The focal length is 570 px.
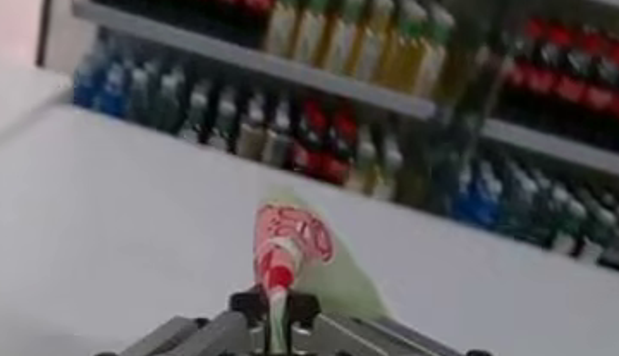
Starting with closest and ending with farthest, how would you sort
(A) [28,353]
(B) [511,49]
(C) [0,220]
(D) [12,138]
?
(A) [28,353] < (C) [0,220] < (D) [12,138] < (B) [511,49]

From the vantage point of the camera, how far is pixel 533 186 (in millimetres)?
1475

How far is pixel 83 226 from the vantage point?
1.281ft

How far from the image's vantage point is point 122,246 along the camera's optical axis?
1.270ft

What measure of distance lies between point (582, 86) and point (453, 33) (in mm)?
332

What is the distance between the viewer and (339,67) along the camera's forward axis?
1349mm

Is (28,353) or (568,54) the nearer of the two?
(28,353)

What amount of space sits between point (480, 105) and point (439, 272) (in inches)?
32.72

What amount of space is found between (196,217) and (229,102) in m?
1.004

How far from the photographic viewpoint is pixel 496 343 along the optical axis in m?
0.448

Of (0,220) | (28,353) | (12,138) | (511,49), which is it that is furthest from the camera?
(511,49)

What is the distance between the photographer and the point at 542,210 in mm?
1496

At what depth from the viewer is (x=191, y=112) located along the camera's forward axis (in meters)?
1.366

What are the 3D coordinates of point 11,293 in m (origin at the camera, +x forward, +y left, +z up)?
(0.311, 0.173, -0.067)

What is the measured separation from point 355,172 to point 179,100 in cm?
47.3

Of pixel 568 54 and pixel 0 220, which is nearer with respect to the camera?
pixel 0 220

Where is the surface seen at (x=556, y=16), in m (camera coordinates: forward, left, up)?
(1.587, -0.658, 0.436)

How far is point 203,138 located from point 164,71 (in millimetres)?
209

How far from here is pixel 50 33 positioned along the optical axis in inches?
47.30

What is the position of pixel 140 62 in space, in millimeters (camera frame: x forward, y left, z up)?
(1454, 452, 306)

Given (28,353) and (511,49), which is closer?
(28,353)

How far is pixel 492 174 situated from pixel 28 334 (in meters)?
1.410

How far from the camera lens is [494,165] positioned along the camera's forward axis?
1613 millimetres
